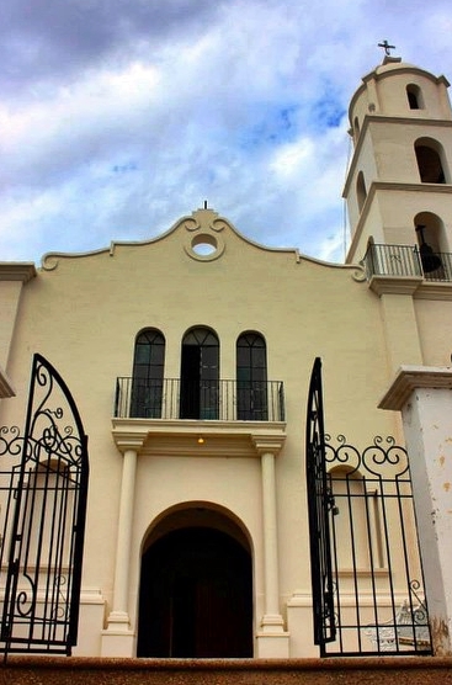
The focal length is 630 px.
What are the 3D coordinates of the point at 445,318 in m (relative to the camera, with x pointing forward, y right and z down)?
(14.59, 5.11, -0.56)

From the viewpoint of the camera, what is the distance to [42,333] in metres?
13.8

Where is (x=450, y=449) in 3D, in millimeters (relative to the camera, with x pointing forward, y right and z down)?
(4806, 1731, 823)

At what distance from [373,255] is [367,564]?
7.53 meters

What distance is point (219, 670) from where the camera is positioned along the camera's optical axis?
3.99 meters

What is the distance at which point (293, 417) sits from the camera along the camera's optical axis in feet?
43.0

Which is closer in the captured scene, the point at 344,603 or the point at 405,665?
the point at 405,665

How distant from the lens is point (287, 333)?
14.2 m

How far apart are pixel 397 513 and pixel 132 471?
532cm

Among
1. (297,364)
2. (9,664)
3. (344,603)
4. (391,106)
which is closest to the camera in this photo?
(9,664)

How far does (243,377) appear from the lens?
13.7 metres

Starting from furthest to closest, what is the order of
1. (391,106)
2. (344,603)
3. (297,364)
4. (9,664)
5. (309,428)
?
(391,106), (297,364), (344,603), (309,428), (9,664)

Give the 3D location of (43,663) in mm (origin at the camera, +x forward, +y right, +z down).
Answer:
(4065, -1198, 2108)

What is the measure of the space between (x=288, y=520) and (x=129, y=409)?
393 cm

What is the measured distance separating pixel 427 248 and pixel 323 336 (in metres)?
4.73

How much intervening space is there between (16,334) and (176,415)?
3.96 m

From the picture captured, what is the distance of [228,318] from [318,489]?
8.64 m

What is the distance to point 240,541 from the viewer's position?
1339cm

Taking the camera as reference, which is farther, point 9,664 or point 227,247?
point 227,247

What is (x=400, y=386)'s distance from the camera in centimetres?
513

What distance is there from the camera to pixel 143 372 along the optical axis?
1367 cm

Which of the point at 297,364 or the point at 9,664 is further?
the point at 297,364

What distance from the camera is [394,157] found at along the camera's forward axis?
17.8m
